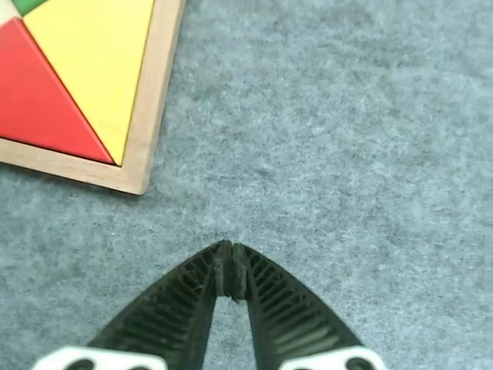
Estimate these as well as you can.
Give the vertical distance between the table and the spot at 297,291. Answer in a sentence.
Its height is 63 mm.
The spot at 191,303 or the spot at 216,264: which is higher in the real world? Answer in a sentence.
It's the spot at 191,303.
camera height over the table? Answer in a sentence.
The camera is at 158 mm.
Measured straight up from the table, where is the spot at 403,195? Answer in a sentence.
Its height is 0 mm.
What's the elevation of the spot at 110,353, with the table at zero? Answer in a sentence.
It's 90 mm up.
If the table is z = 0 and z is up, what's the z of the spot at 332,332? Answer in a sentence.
It's 79 mm up.
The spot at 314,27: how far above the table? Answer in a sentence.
Its height is 0 mm.
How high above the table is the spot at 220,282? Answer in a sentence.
It's 49 mm up.
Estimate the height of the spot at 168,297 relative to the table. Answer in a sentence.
It's 67 mm up.
